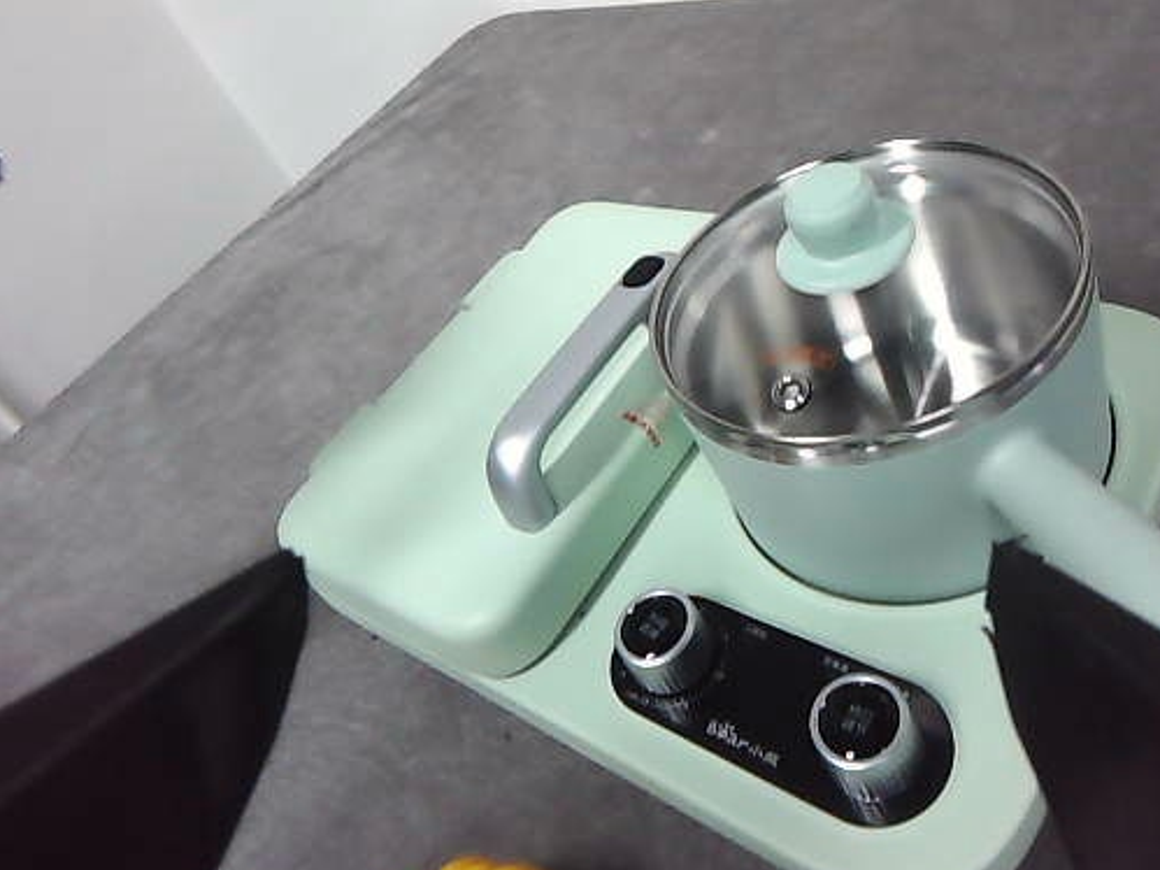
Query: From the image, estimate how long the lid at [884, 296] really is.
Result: roughly 155 millimeters
